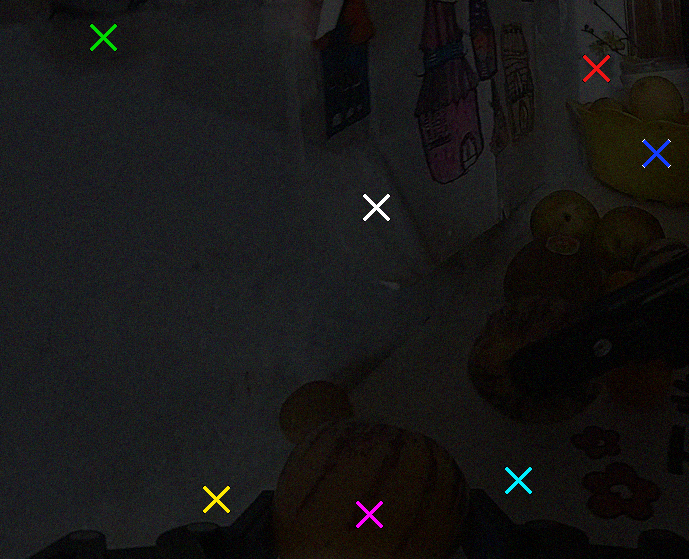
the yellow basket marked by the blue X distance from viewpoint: 467 mm
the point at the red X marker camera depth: 581 mm
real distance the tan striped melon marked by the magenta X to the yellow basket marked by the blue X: 504 mm
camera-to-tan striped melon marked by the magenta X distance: 112 mm
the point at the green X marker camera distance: 134 mm
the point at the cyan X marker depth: 183 mm
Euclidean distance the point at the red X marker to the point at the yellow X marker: 638 mm
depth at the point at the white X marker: 238 mm
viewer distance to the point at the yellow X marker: 189 mm
